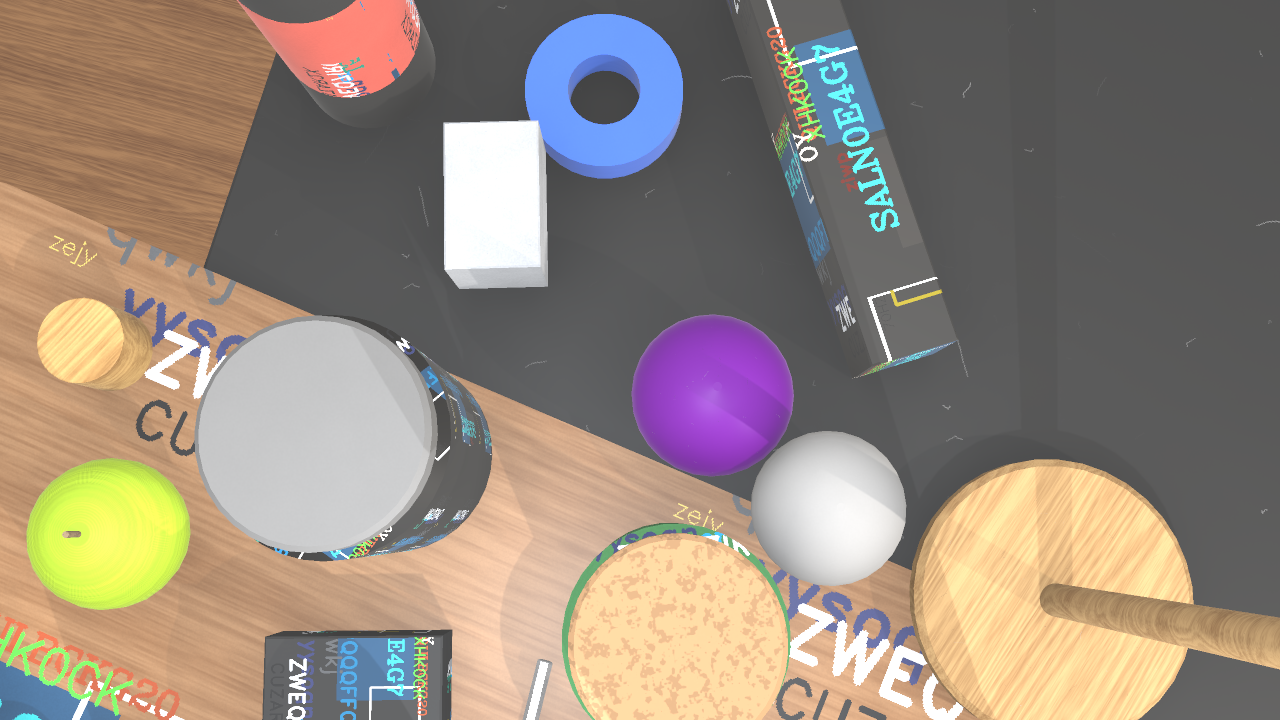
Question: Less than 20 centimetres between the lens and the surface at (722, 380)?
Answer: no

Question: please estimate depth for the surface at (1156, 651)
No need to be exact. Write numbers in words.
Answer: forty-nine centimetres

Question: I need the actual distance from the box seen at (495, 204) to the ball seen at (712, 395), not the on-screen one. No need to be exact. Write numbers in words.
Answer: twelve centimetres

Question: From the camera's point of view, which is nearer: the ball seen at (712, 395) or the surface at (35, 89)?
Answer: the ball seen at (712, 395)

